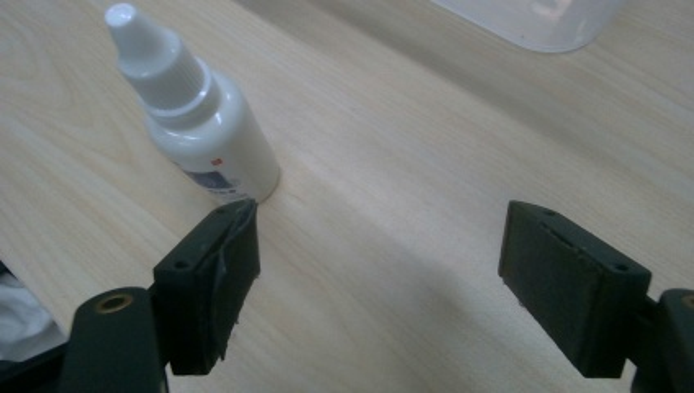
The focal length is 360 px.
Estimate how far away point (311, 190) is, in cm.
14.8
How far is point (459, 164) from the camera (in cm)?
14.9
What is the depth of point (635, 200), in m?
0.141
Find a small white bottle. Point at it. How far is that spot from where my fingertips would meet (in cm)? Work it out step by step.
Where the fingertips would meet: pixel (374, 217), depth ≈ 11.2 cm
Small white bottle: pixel (205, 135), depth ≈ 9.9 cm
Forward = object depth - fingertip depth = 9.9 - 11.2 = -1.3 cm
Right of the fingertips ≈ -4.8 cm
Down from the fingertips ≈ -2.4 cm
Straight-line distance = sqrt(forward^2 + right^2 + down^2) = sqrt((-1.3)^2 + (-4.8)^2 + (-2.4)^2) = 5.5 cm
